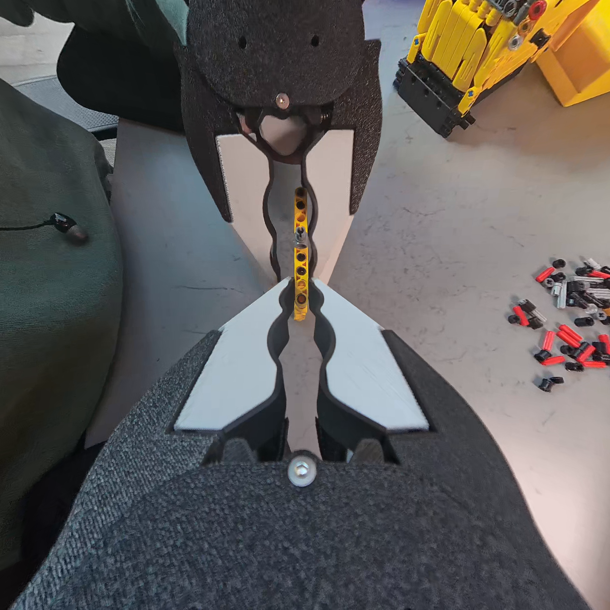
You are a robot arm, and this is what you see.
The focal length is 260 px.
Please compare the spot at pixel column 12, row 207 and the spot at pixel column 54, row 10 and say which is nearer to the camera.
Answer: spot at pixel column 12, row 207
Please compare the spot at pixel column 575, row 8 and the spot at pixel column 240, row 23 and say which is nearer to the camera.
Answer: spot at pixel column 240, row 23
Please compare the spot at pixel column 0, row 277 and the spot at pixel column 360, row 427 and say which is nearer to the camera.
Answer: spot at pixel column 360, row 427
